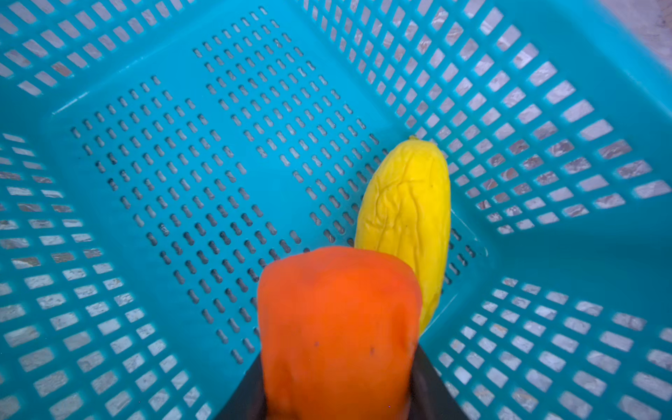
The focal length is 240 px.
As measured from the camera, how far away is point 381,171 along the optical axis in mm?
142

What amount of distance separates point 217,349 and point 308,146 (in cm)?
14.0

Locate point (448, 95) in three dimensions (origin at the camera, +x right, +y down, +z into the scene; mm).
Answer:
(65, -60, 137)

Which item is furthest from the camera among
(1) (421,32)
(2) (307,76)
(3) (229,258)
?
(2) (307,76)

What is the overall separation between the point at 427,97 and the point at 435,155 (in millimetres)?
37

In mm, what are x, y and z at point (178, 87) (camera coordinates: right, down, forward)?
(-119, -82, 175)

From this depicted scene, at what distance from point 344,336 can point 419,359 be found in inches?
0.97

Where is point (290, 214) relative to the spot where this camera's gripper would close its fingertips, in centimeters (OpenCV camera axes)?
(-3.2, -4.4, 7.3)

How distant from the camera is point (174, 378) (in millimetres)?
128

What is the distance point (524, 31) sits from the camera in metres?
0.10

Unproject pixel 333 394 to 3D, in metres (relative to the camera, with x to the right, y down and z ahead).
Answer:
(-0.001, 0.048, 0.063)

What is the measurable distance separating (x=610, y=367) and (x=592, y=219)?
0.06 m

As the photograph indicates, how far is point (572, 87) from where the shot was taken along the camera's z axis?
99mm

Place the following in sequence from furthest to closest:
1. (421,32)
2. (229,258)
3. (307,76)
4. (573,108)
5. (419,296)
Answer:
1. (307,76)
2. (229,258)
3. (421,32)
4. (573,108)
5. (419,296)

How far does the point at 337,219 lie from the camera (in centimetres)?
16.9

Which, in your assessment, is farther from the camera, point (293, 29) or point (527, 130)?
point (293, 29)

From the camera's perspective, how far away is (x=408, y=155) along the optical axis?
13.8 centimetres

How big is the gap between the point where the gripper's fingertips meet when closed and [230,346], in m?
0.09

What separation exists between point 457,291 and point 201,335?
0.566 feet

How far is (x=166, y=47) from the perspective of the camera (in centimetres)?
17.9

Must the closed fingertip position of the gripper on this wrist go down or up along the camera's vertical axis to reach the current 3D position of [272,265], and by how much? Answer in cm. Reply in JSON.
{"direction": "up", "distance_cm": 3.1}

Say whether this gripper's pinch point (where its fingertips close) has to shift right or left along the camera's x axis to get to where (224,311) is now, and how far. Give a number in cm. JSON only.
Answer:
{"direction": "left", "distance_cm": 7.2}

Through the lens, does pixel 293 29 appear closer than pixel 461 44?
No

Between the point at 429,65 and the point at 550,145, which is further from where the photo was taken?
the point at 429,65

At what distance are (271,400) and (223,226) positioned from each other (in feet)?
0.40

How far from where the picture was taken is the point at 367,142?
180mm

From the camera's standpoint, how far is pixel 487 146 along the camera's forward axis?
0.14 m
